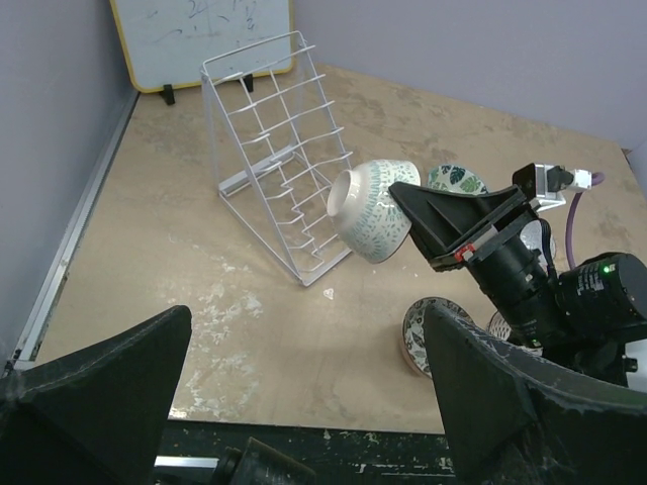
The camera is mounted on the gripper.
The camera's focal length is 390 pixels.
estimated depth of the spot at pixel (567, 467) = 6.1 cm.
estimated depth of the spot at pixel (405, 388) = 53.3 cm.
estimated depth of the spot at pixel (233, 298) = 52.7 cm.
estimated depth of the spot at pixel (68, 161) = 52.7 cm.
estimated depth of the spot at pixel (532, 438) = 7.1 cm.
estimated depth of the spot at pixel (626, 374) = 33.5 cm.
